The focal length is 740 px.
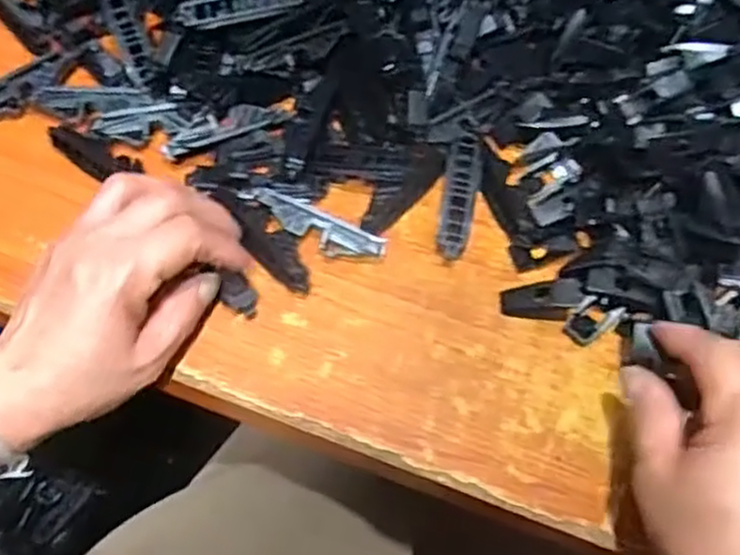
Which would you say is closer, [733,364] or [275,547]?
[733,364]

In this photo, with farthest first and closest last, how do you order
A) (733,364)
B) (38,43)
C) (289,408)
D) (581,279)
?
(38,43) → (581,279) → (289,408) → (733,364)

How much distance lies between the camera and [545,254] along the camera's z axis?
435 mm

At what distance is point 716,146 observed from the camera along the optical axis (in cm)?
43.5

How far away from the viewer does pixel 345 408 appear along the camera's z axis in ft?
1.24

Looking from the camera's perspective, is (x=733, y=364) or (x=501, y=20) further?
(x=501, y=20)

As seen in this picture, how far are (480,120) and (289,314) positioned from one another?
6.97 inches

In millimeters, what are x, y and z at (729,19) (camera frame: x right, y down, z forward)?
(216, -156, 464)

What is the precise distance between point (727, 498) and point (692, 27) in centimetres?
29.9

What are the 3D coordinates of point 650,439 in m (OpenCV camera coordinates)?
(0.124, 0.073, 0.339)

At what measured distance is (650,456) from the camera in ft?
1.09

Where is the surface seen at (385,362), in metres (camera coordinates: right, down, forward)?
(0.008, 0.045, 0.393)

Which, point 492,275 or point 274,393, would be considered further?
point 492,275

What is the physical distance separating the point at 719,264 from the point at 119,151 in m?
0.35

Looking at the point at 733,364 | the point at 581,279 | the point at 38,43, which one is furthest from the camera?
the point at 38,43

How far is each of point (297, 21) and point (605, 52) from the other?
0.19 m

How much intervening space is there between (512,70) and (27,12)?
12.76 inches

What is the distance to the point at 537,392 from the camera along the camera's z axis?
0.40 metres

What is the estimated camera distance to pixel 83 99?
0.44m

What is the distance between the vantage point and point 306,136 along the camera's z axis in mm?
427

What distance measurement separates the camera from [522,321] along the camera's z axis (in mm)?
417

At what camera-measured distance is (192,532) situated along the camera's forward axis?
1.359 ft

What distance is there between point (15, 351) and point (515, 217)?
0.28m
